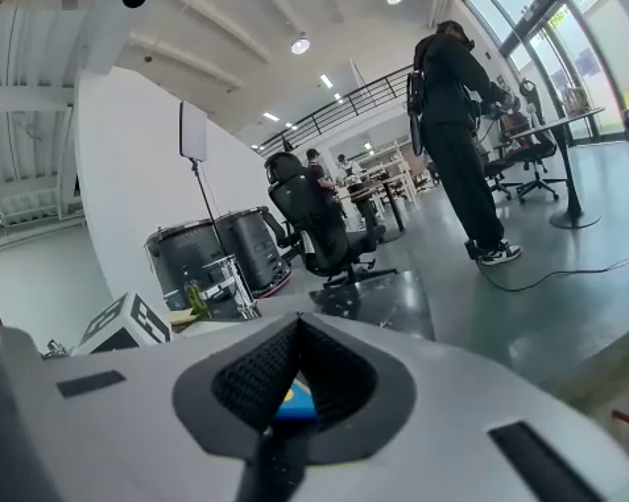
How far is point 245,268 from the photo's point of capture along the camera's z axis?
2199 mm

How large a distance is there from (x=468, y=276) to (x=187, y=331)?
158.0 centimetres

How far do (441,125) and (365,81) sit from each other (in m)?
6.89

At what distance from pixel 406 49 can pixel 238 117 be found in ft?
21.65

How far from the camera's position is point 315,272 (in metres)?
1.41

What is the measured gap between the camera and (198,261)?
1.50m

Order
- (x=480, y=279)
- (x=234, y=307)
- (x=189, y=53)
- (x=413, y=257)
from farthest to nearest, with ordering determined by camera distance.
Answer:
(x=189, y=53)
(x=413, y=257)
(x=480, y=279)
(x=234, y=307)

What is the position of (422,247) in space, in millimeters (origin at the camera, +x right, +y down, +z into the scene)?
(1141, -18, 1997)

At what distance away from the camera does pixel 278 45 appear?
13.539 feet

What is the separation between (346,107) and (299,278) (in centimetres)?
590.6

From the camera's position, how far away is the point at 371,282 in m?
0.48

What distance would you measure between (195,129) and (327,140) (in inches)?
203.92

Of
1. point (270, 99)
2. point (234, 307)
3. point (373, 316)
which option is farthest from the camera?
point (270, 99)

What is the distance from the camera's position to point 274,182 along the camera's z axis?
119.2 centimetres

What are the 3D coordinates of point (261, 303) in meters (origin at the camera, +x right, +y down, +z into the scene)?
(-0.170, 0.176, 0.642)

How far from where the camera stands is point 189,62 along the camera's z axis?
3486 mm

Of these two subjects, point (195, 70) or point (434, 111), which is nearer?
point (434, 111)

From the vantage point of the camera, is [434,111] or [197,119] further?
[197,119]

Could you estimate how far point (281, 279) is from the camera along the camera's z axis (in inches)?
98.24

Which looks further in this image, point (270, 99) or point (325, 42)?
point (270, 99)

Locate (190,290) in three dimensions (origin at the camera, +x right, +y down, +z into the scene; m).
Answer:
(-0.472, 0.165, 0.693)

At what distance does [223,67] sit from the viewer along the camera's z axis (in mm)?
4377

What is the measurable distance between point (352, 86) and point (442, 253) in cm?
782.9
